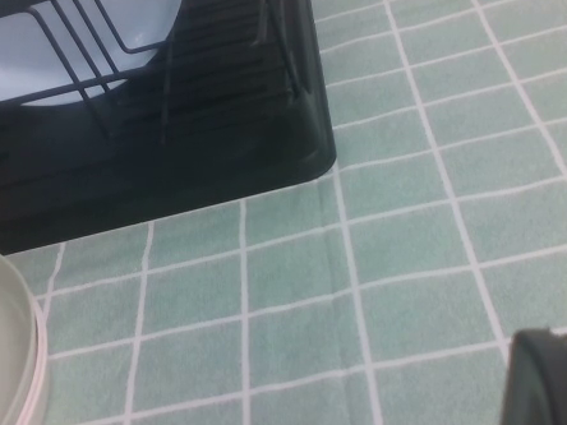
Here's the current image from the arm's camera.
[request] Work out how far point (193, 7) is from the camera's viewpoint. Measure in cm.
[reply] ~52.6 cm
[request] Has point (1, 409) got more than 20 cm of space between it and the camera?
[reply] Yep
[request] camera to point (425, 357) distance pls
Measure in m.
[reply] ~0.273 m
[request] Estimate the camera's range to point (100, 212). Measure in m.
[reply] ~0.384 m
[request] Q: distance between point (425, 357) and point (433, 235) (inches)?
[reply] ~2.5 in
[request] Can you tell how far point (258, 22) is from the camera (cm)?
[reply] ~48.5 cm
